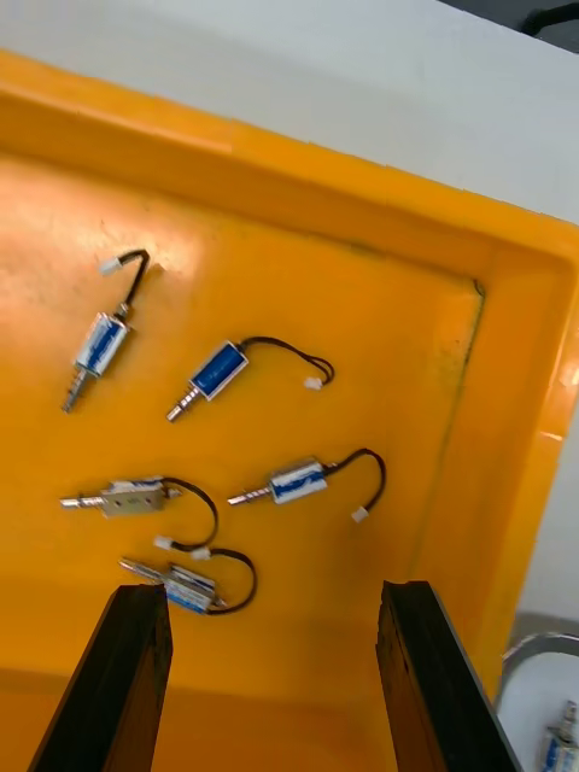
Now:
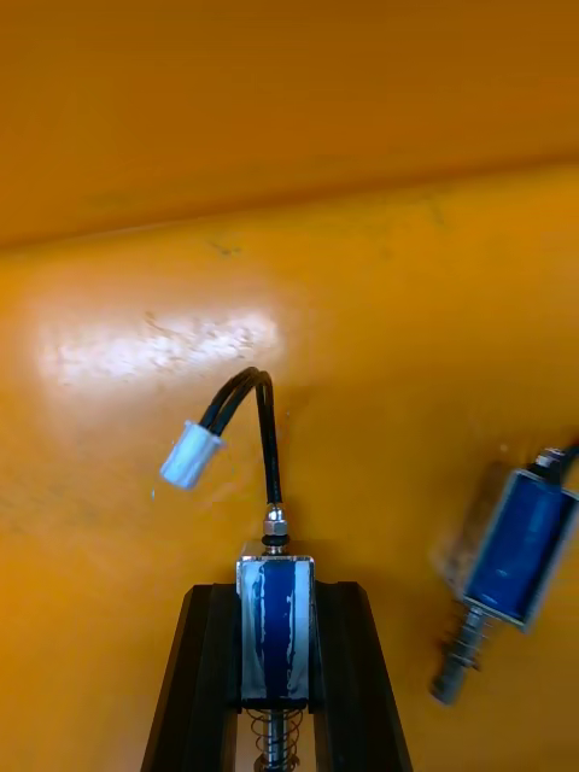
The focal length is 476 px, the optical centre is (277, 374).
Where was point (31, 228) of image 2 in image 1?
[59, 160]
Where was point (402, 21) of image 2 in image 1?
[221, 172]
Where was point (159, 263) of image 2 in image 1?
[114, 201]
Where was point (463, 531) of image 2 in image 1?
[204, 364]
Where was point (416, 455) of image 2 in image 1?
[196, 327]
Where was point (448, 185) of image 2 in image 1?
[252, 221]
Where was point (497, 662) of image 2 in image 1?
[198, 419]
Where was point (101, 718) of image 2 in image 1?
[18, 391]
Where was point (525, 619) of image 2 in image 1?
[209, 396]
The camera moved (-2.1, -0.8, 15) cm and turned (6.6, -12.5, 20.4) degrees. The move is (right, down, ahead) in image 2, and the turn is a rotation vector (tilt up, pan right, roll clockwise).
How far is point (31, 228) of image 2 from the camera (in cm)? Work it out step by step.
In image 1: (59, 160)
Lens distortion: small
Without the rotation = (59, 160) rotated by (-6.6, 12.5, -20.4) degrees = (135, 297)
Shift in x = 135 - 31 = 104 px
Pixels from centre = 135 - 277 = -142 px
Depth = (focal length * move right - pixels from centre * move ahead) / shift = (476 * (-2.1) - (-142) * 15) / 104 = (-999.6 - (-2130)) / 104 = 1130.4 / 104 = 10.9 cm
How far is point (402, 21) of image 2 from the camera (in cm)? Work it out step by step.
In image 1: (221, 172)
Lens distortion: too large to triangulate
Estimated depth ≈ 6.6 cm
